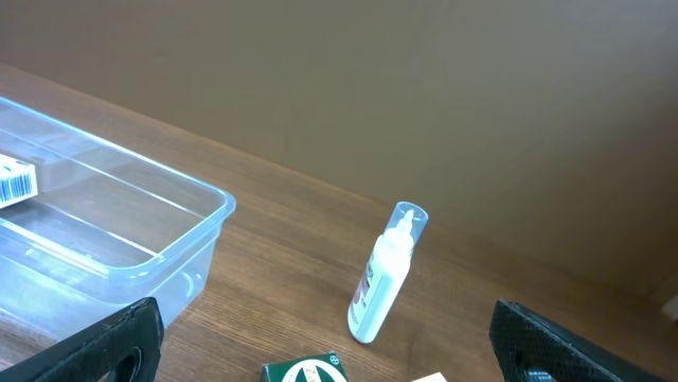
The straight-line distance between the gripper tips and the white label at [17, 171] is 15.2 inches.
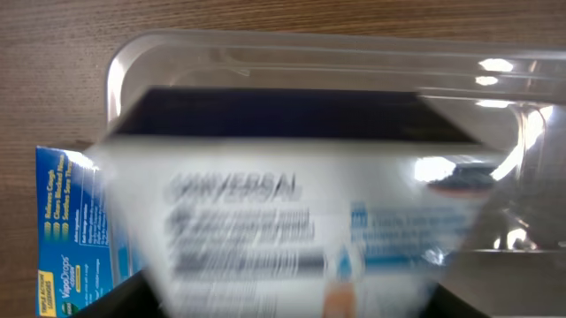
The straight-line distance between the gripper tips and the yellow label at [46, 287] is 6.9 inches.
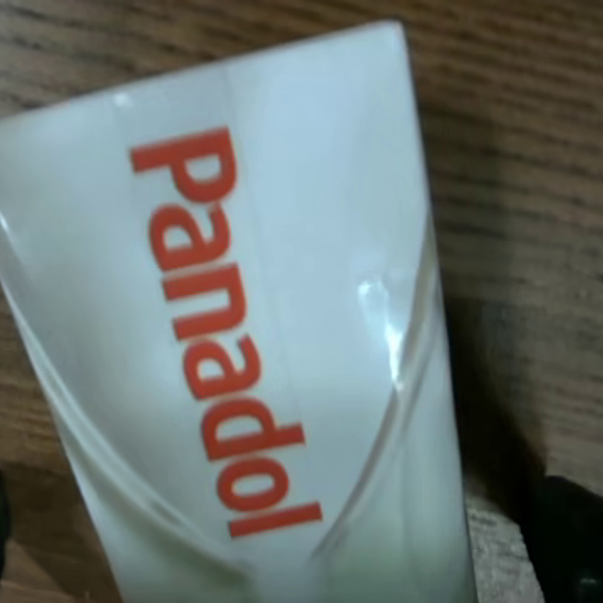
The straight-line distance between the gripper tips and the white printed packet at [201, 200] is 2.3 inches.
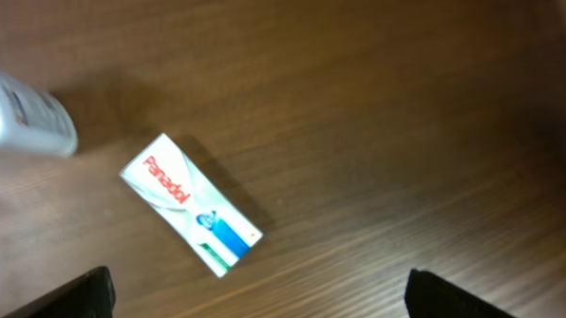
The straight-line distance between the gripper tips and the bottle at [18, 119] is 7.7 inches.
